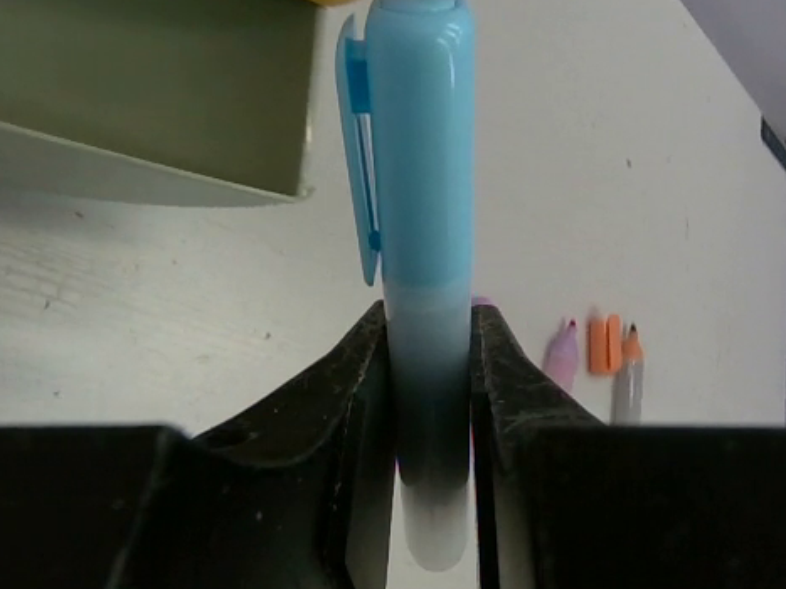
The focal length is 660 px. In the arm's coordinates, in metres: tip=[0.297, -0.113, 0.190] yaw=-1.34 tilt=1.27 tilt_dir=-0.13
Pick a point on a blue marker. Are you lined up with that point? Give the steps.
Blue marker: at (404, 81)
Where the gripper would land if lowered vertically: (127, 345)
Offset right in the image ~ -0.057 m (measured in the arm's xy plane; from this camera angle, the point appears right of the landing spot)
Offset up in the image ~ 0.022 m
Image right, in the arm's axes = (cos(yaw), sin(yaw)) = (cos(-1.34), sin(-1.34)) = (0.229, -0.973)
Image up, in the arm's axes = (-sin(yaw), cos(yaw)) = (0.973, 0.229)
Move = offset right * image right + offset up * image up = -0.057 * (0.229, -0.973) + 0.022 * (0.973, 0.229) = (0.008, 0.060) m
New position = tip + move = (0.297, -0.113) + (0.008, 0.060) = (0.305, -0.053) m
Distance to move = sqrt(0.008**2 + 0.060**2) = 0.061 m
Lined up (within 0.02 m)? 0.061 >= 0.02, so no
